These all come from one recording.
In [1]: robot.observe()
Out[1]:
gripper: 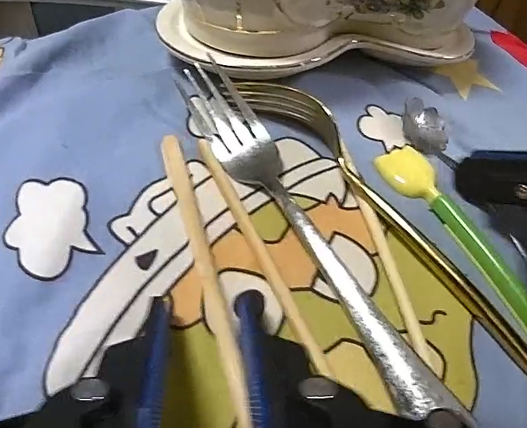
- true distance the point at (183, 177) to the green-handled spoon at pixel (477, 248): 12.0 cm
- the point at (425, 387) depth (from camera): 11.3 cm
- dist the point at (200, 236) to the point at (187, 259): 1.0 cm
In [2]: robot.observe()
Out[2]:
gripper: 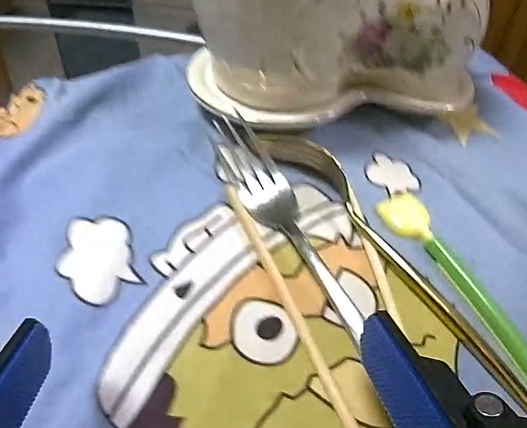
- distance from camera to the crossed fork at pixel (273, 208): 19.6 cm
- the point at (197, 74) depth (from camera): 23.0 cm
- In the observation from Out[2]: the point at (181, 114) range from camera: 23.5 cm
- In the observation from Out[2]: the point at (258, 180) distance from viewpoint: 20.5 cm
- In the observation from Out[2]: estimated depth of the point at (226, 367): 14.7 cm
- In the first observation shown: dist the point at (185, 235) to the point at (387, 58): 14.5 cm
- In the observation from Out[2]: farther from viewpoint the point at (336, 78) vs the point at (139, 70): the point at (139, 70)
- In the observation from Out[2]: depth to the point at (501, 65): 32.5 cm
